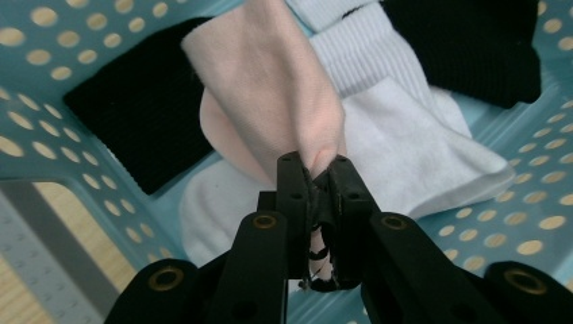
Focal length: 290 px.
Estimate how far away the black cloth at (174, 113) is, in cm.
16.1
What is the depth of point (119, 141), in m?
0.158
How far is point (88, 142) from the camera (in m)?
0.153
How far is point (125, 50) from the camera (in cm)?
16.3
